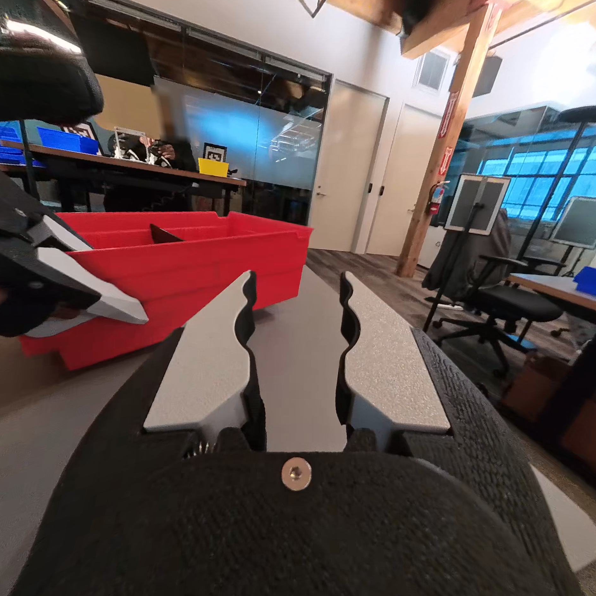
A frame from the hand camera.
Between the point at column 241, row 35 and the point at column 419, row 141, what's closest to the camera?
the point at column 241, row 35
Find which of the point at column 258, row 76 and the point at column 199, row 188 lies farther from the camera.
the point at column 258, row 76
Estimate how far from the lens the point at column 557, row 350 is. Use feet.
6.8 feet
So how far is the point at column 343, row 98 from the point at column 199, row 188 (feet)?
10.6 feet
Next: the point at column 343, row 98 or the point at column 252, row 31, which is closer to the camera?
the point at column 252, row 31
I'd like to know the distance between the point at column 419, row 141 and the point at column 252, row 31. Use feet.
9.5 feet
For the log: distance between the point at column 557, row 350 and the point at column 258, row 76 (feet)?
14.4 feet
